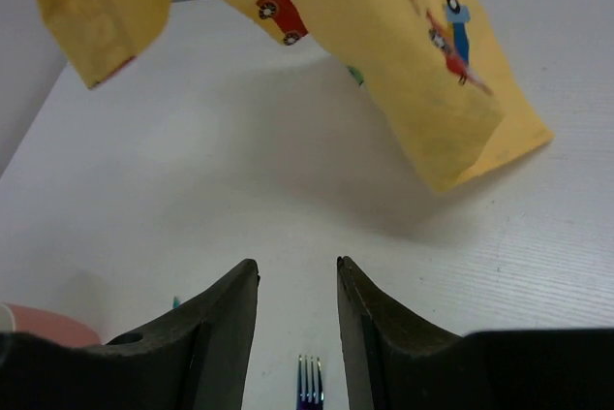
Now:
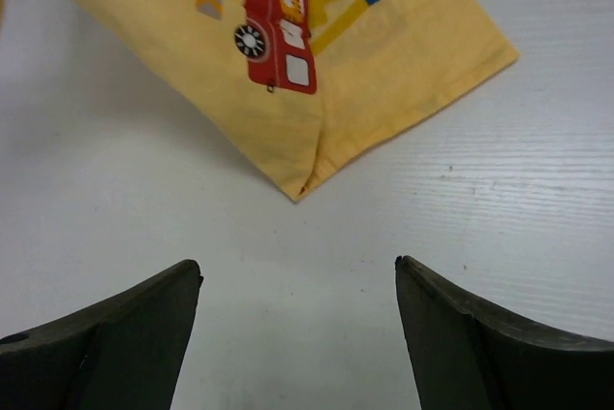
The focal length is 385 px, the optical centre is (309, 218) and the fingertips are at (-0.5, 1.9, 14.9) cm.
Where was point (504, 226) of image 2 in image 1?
[529, 243]
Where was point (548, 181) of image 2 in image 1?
[562, 217]
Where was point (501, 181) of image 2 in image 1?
[528, 214]
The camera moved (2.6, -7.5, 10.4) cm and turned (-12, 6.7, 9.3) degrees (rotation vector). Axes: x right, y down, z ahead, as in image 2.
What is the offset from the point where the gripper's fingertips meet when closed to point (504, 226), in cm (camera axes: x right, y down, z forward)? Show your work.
Match in image 1: (529, 243)
Lens distortion: small
Without the rotation = (529, 243) rotated by (12, -6.7, -9.3) degrees = (471, 132)
Parallax in y = 132 − 226 = -94 px
Pixels from centre = 132 − 218 = -86 px
Depth = (focal length × move down − pixels from centre × move ahead) ÷ parallax = (385 × (-7.5) − (-86) × 10.4) ÷ (-94) = (-2887.5 − (-894.4)) ÷ (-94) = -1993.1 ÷ (-94) = 21.2 cm
Right of the camera = (x − centre x) × depth ÷ focal length = (504 − 309) × 21.2 ÷ 385 = 10.7 cm
Down from the camera = (y − centre y) × depth ÷ focal length = (226 − 218) × 21.2 ÷ 385 = 0.4 cm
Offset = (right, down, depth) − fingertips = (10.7, 0.4, 21.2) − (-0.5, 1.9, 14.9) = (11.2, -1.5, 6.3) cm
Would closing now pinch that exact spot? no
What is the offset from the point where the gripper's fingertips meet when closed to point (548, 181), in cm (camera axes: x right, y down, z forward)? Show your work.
Match in image 1: (562, 217)
Lens distortion: small
Without the rotation = (562, 217) rotated by (12, -6.7, -9.3) degrees = (499, 102)
Parallax in y = 102 − 181 = -79 px
Pixels from centre = 102 − 218 = -116 px
Depth = (focal length × move down − pixels from centre × move ahead) ÷ parallax = (385 × (-7.5) − (-116) × 10.4) ÷ (-79) = (-2887.5 − (-1206.4)) ÷ (-79) = -1681.1 ÷ (-79) = 21.3 cm
Right of the camera ≈ 13.4 cm
Down from the camera ≈ -2.0 cm
Offset = (right, down, depth) − fingertips = (13.4, -2.0, 21.3) − (-0.5, 1.9, 14.9) = (13.9, -3.9, 6.4) cm
Would closing now pinch that exact spot? no
